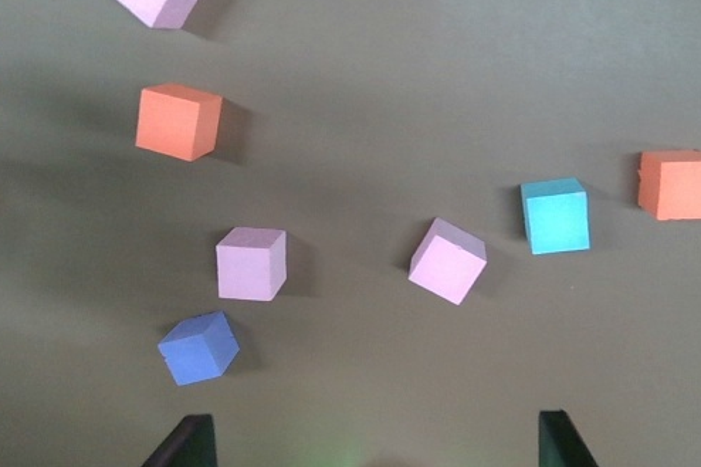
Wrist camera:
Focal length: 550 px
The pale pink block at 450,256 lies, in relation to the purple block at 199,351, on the right side of it in the image.
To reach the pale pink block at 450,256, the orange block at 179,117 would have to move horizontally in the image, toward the right.
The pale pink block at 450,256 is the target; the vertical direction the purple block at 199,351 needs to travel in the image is up.
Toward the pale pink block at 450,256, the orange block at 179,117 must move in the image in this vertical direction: down.
